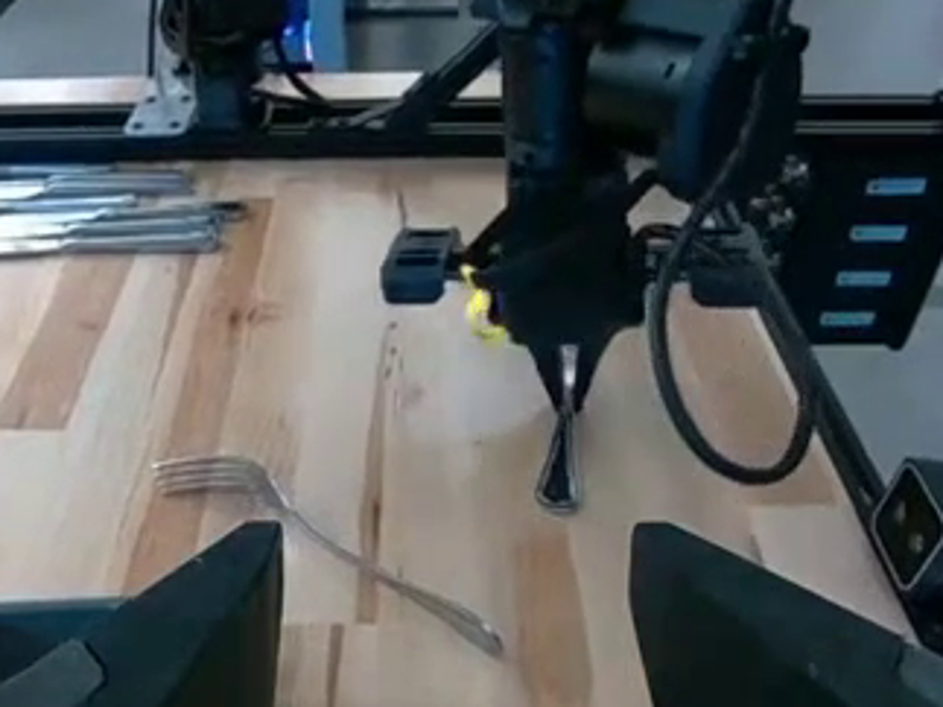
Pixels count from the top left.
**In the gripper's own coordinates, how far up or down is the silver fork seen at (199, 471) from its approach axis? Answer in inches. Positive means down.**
5.7

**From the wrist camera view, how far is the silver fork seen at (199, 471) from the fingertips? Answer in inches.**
15.4

